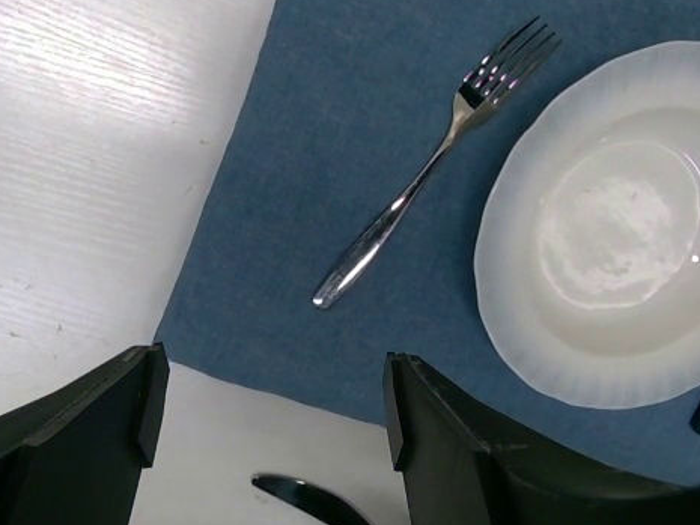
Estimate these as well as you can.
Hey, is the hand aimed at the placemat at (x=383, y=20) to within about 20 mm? nope
